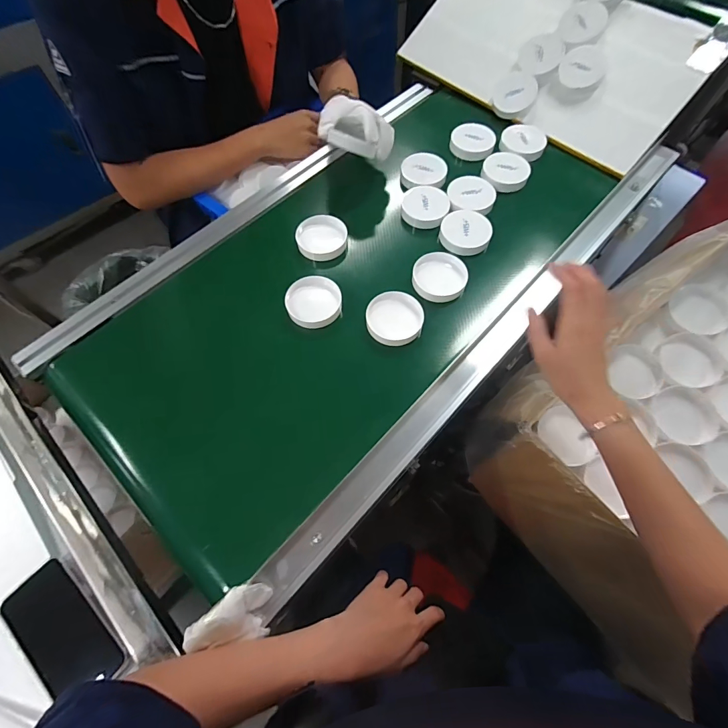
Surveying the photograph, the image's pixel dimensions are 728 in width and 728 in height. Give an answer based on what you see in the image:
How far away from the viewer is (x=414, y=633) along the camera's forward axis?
0.39 meters

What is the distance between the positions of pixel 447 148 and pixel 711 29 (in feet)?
1.47

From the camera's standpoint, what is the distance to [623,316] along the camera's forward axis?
492 millimetres

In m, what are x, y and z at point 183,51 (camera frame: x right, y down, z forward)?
(-0.296, -0.512, 0.619)

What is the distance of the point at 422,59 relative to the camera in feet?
2.55

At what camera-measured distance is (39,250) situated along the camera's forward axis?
1509 millimetres

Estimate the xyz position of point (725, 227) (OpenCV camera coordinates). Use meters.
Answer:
(0.496, -0.187, 0.519)

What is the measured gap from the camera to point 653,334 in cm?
54.5

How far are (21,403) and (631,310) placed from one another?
802 mm

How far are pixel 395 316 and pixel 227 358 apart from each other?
0.33 meters

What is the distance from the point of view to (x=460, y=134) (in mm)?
674

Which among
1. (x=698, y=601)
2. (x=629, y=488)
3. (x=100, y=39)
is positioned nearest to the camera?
(x=698, y=601)

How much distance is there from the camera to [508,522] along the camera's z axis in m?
0.61

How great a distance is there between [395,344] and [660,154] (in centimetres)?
60.6

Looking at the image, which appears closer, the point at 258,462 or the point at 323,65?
the point at 258,462

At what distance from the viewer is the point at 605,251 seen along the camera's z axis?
2.419 feet

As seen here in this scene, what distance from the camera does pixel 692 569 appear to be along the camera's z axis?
33.5 cm

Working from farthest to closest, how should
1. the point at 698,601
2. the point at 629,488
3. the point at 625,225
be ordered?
the point at 625,225 → the point at 629,488 → the point at 698,601

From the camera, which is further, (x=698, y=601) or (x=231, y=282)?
(x=231, y=282)

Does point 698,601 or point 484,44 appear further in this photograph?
point 484,44

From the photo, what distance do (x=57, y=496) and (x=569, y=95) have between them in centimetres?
99.0

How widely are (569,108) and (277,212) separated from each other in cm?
56.0

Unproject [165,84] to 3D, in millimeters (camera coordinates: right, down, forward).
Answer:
(-335, -472, 639)
